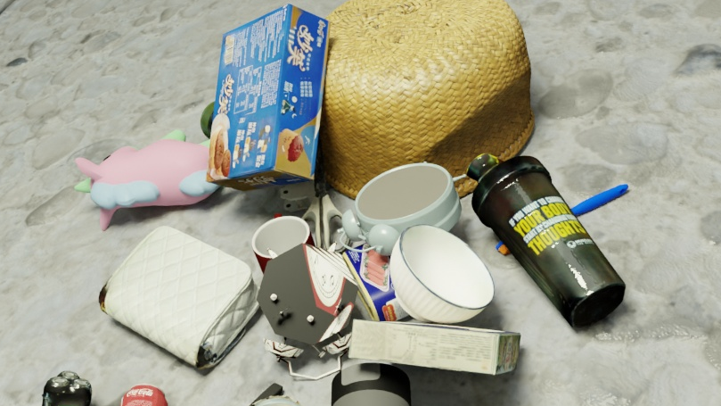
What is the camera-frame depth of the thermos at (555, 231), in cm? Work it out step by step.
Edge pixels: (484, 154), (599, 321)
Physical size across the line of sight ≈ 22.8 cm
Size in pixels = √((599 - 484)² + (321 - 154)²) = 203 px
Focal length ≈ 820 px
Depth = focal length · physical size / size in pixels = 820 · 22.8 / 203 = 92.1 cm
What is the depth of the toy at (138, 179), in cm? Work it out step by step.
Edge pixels: (75, 188), (208, 150)
Physical size across the line of sight ≈ 20.0 cm
Size in pixels = √((208 - 75)² + (188 - 150)²) = 138 px
Depth = focal length · physical size / size in pixels = 820 · 20.0 / 138 = 118.8 cm
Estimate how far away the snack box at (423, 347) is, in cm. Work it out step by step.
Edge pixels: (350, 337), (519, 355)
Physical size across the line of sight ≈ 17.2 cm
Size in pixels = √((519 - 350)² + (355 - 337)²) = 170 px
Depth = focal length · physical size / size in pixels = 820 · 17.2 / 170 = 83.0 cm
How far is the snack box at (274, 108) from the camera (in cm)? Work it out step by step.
Edge pixels: (278, 9), (259, 188)
Physical size across the line of sight ≈ 23.0 cm
Size in pixels = √((278 - 259)² + (188 - 9)²) = 180 px
Depth = focal length · physical size / size in pixels = 820 · 23.0 / 180 = 104.8 cm
